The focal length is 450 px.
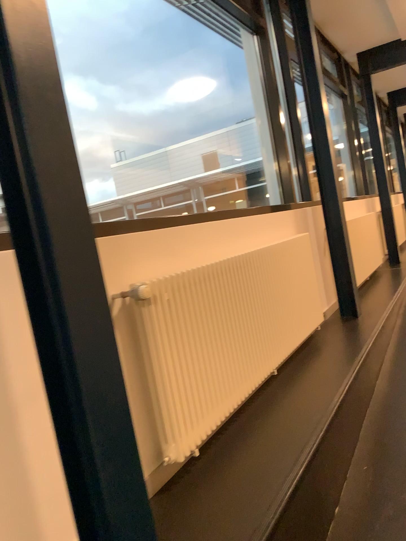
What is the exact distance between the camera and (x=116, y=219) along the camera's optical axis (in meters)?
1.91

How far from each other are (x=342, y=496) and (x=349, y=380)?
72 cm

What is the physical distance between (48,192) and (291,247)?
2354 millimetres

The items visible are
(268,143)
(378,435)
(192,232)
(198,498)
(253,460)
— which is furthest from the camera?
(268,143)

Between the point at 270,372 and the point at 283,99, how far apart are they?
247 cm

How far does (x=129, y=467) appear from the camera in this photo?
1276 mm

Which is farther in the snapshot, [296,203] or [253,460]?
[296,203]

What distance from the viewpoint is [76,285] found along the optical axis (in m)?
1.21

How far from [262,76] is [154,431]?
3.33 metres

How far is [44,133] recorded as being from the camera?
121 centimetres

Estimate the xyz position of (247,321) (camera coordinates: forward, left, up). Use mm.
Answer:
(2514, -254, -318)

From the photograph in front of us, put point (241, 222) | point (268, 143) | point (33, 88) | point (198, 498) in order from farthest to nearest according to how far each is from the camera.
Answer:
point (268, 143), point (241, 222), point (198, 498), point (33, 88)

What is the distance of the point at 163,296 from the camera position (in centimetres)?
188

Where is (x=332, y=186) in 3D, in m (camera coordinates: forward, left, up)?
(4.10, -1.19, 0.72)

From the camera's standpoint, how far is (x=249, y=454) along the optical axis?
1.95 meters

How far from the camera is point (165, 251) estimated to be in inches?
83.0

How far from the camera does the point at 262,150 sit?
157 inches

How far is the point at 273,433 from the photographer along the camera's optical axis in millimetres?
2104

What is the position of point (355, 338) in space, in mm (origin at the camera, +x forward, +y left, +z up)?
(3451, -1179, -566)

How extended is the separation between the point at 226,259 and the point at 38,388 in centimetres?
127

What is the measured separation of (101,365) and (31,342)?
0.26 m

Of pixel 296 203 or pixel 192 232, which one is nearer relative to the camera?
pixel 192 232

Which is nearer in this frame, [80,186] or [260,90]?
[80,186]
